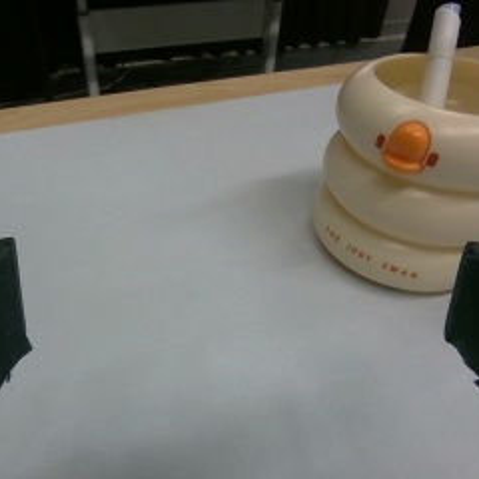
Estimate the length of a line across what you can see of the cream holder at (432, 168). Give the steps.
Real span ≈ 12.6 cm
Edge pixels: (415, 290), (468, 60)
Span in pixels = √((468 - 415)² + (290 - 60)²) = 236 px
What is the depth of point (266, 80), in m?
0.508
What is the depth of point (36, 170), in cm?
32.0
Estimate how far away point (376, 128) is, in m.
0.190
